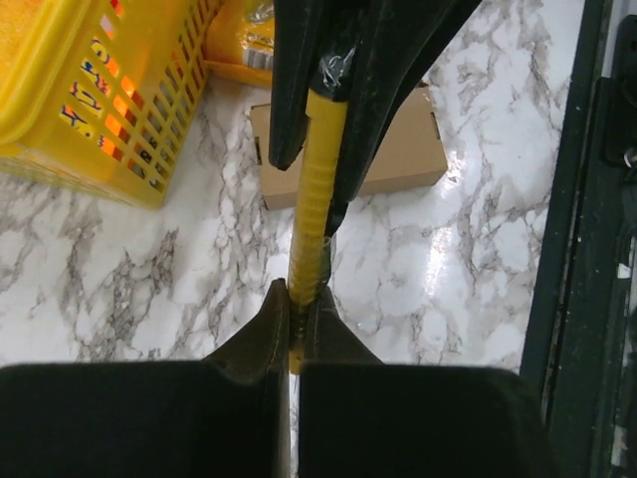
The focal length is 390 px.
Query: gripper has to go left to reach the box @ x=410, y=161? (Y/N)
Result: N
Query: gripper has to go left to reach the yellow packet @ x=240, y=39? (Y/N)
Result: Y
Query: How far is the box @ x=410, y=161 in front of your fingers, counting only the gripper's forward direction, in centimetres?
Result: 21.9 centimetres
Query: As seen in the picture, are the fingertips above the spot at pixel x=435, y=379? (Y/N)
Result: Y
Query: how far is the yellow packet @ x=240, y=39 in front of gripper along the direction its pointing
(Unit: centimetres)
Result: 32.3 centimetres
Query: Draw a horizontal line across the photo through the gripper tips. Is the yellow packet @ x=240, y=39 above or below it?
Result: above
